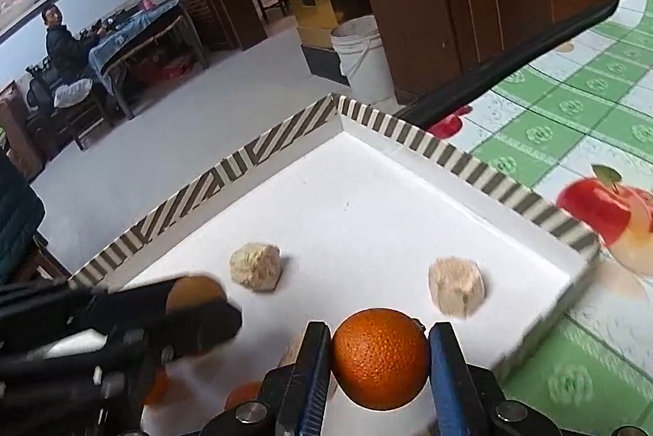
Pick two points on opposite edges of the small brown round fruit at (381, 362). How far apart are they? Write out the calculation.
True span: about 3.0 cm
Opposite edges: (381, 308), (381, 410)
Span in the image = 410 - 308 = 102 px
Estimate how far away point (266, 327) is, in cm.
21.7
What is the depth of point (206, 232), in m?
0.278
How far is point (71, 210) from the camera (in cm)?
225.2
